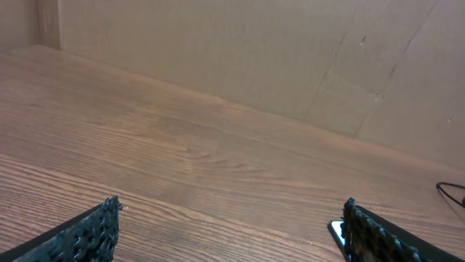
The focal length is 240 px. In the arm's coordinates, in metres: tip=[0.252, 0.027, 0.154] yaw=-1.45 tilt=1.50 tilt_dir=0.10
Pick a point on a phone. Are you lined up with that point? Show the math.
Phone: at (335, 225)
Where the gripper would land if lowered straight down: below the picture
Offset right in the picture ≈ 0.197 m
Offset up in the picture ≈ 0.154 m
Picture right, in the arm's axes = (cos(yaw), sin(yaw)) = (cos(-1.45), sin(-1.45)) = (0.121, -0.993)
Picture up, in the arm's axes = (-sin(yaw), cos(yaw)) = (0.993, 0.121)
Move = offset right × picture right + offset up × picture up = 0.197 × (0.121, -0.993) + 0.154 × (0.993, 0.121) = (0.177, -0.177) m
New position = tip + move = (0.252, 0.027) + (0.177, -0.177) = (0.429, -0.150) m
Length of the move = √(0.177² + (-0.177)²) = 0.250 m
Lined up (within 0.02 m)? 0.250 ≥ 0.02, so no
